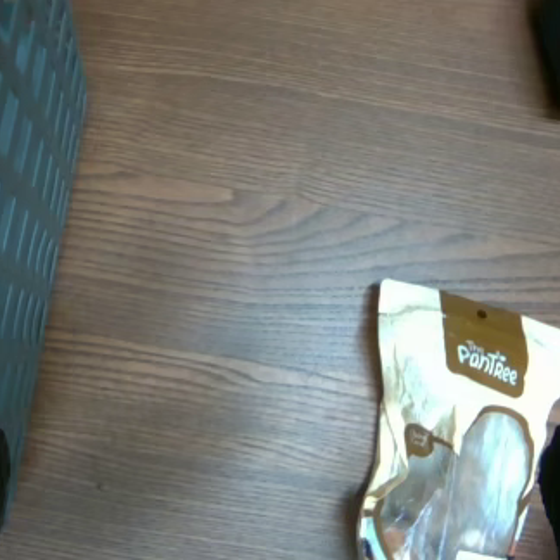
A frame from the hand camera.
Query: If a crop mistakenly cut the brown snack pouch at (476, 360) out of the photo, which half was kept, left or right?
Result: left
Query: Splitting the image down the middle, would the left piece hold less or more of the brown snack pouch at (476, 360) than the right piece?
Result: less
